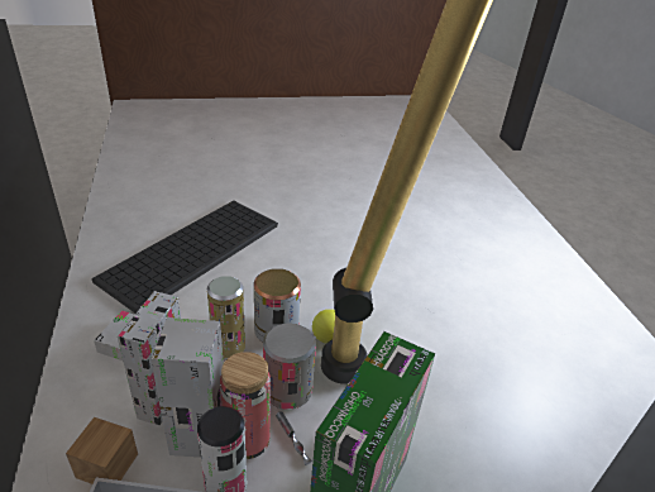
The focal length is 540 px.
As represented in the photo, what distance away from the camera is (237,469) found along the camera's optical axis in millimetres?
633

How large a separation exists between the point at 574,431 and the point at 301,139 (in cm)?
100.1

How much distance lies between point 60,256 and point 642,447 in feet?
5.72

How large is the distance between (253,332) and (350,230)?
0.36m

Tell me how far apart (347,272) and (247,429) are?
23.9 cm

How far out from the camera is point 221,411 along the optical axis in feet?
2.04

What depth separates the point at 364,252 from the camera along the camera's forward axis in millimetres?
699

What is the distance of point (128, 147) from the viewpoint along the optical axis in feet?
4.58

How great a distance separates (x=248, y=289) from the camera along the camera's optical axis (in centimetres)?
99.3

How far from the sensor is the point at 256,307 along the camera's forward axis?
855 millimetres

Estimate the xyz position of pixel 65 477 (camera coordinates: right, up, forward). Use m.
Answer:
(-0.334, -0.295, 0.685)

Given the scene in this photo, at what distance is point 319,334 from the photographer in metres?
0.87

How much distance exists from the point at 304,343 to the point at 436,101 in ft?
1.20

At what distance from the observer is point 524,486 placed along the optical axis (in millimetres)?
719

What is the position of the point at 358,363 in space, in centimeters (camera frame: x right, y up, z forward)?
(4.7, -17.9, 82.3)

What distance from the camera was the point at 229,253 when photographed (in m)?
1.05

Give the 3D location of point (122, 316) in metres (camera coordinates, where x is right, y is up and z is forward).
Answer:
(-0.334, -0.115, 0.877)
